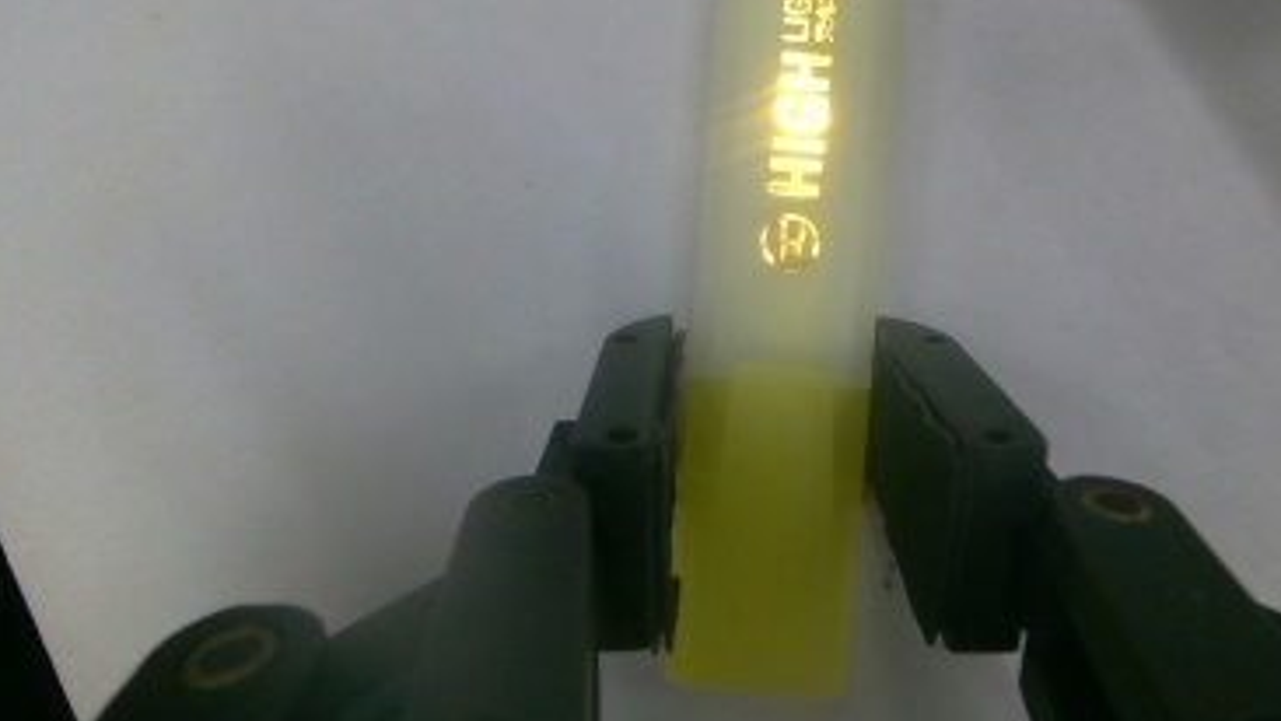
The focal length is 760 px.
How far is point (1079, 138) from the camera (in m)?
0.111
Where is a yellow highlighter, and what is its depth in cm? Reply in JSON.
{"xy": [796, 162], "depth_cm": 8.4}
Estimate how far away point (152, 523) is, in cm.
11.1
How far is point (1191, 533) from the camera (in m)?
0.061
